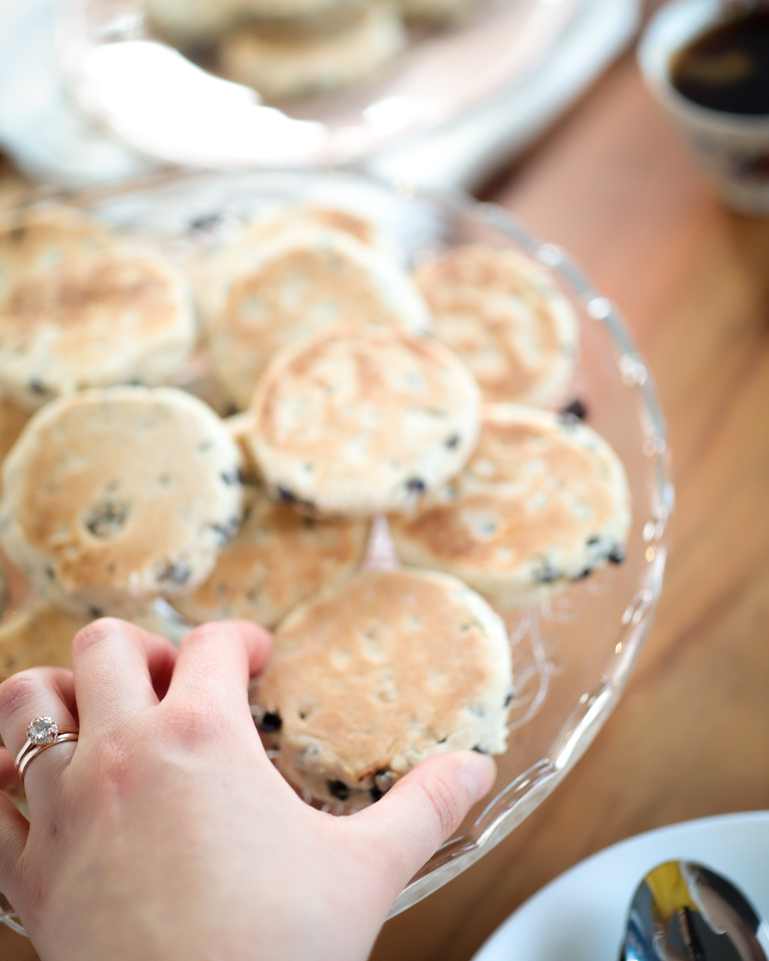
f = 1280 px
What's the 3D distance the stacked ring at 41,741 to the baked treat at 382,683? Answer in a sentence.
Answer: Measured point to point, the stacked ring at 41,741 and the baked treat at 382,683 are 0.098 m apart.
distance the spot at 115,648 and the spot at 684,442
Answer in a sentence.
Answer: The vector from the spot at 115,648 to the spot at 684,442 has a length of 0.244 m.
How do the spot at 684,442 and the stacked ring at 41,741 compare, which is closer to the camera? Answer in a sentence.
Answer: Between the spot at 684,442 and the stacked ring at 41,741, the lens is nearest to the stacked ring at 41,741.
